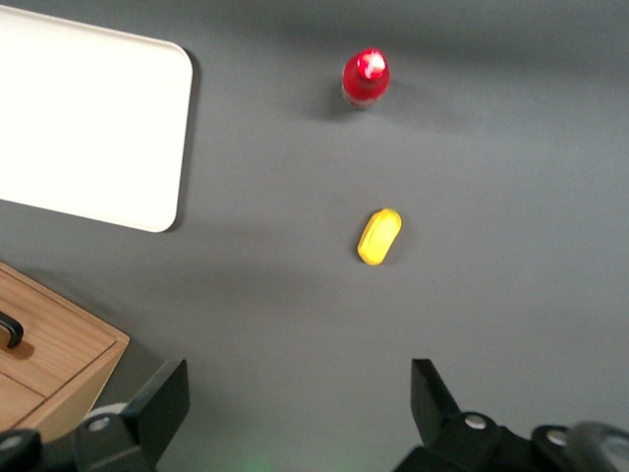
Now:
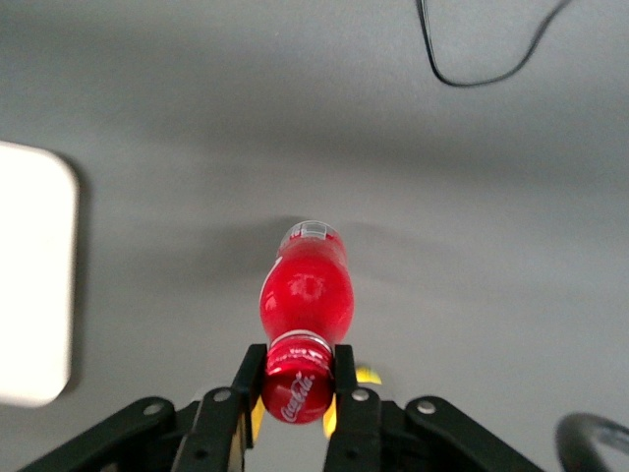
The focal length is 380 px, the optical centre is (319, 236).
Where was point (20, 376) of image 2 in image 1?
[143, 214]
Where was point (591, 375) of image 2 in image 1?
[563, 222]
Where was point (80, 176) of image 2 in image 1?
[194, 63]
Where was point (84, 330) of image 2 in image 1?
[189, 179]
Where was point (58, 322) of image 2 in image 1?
[172, 172]
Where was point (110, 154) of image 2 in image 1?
[216, 47]
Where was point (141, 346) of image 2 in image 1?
[228, 192]
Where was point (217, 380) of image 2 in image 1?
[281, 219]
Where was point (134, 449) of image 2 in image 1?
on the gripper
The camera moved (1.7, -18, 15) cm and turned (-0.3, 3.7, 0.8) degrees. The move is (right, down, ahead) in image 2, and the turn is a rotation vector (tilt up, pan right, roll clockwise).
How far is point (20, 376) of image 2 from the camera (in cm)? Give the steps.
Same point in image 1: (143, 214)
Lens distortion: small
Without the rotation = (143, 214) rotated by (0.3, -3.7, -0.8) degrees = (112, 214)
Shift in y = 214 - 376 = -162 px
Pixels from centre = 214 - 236 = -22 px
Depth = (focal length · move down - pixels from centre · move ahead) / shift = (380 · (-18) - (-22) · 15) / (-162) = (-6840 - (-330)) / (-162) = -6510 / (-162) = 40.2 cm
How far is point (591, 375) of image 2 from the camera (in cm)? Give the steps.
Same point in image 1: (563, 222)
Lens distortion: small
Without the rotation = (563, 222) rotated by (0.3, -3.7, -0.8) degrees = (530, 217)
Shift in y = 217 - 375 = -158 px
Pixels from centre = 217 - 236 = -19 px
Depth = (focal length · move down - pixels from centre · move ahead) / shift = (380 · (-18) - (-19) · 15) / (-158) = (-6840 - (-285)) / (-158) = -6555 / (-158) = 41.5 cm
